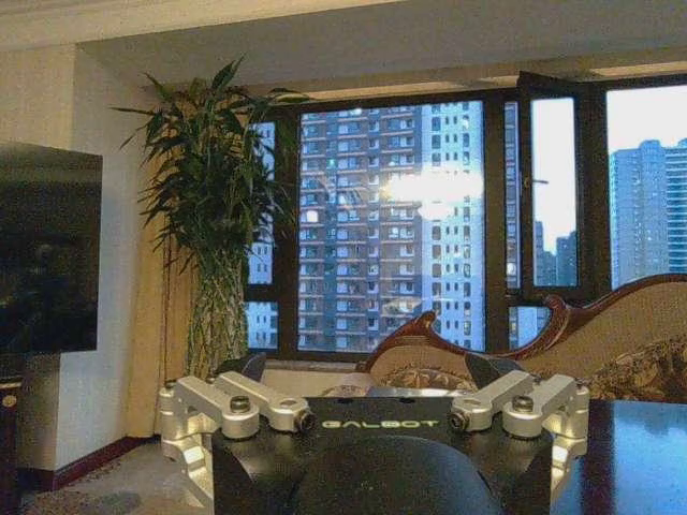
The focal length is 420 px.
* **3D dist the spot at (x=317, y=17) to the spot at (x=48, y=97) (feet):** 3.8
* **the spot at (x=136, y=100) distance from viewpoint (feet):** 7.0
* **the spot at (x=620, y=78) range from camera (feet):** 7.4
* **the spot at (x=304, y=315) to the spot at (x=596, y=232) straight line (feet):** 5.5
* **depth at the spot at (x=48, y=97) (feet):** 5.7
* **range to the spot at (x=135, y=190) (feet):** 7.1
* **far object the spot at (x=317, y=17) vs the spot at (x=304, y=315):** spot at (x=304, y=315)
* **the spot at (x=596, y=232) z distance from camera (feet):** 7.4
